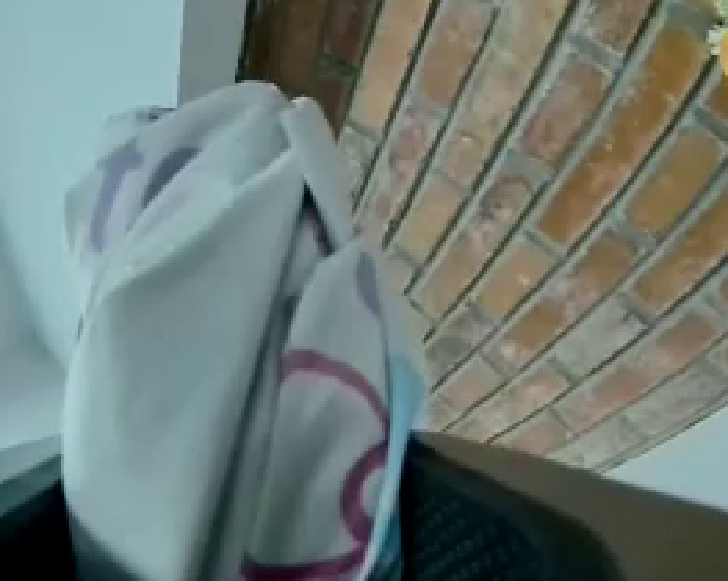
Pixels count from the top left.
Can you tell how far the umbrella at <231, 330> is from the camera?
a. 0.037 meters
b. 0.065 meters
b
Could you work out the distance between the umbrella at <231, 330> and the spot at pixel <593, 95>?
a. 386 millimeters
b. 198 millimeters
a
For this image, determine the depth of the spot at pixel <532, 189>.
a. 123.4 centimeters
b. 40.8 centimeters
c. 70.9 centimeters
b
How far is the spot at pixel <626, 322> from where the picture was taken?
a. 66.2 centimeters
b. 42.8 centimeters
b
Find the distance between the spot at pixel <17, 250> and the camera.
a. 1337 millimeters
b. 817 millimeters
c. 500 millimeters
a
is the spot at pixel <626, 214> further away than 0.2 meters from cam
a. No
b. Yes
b
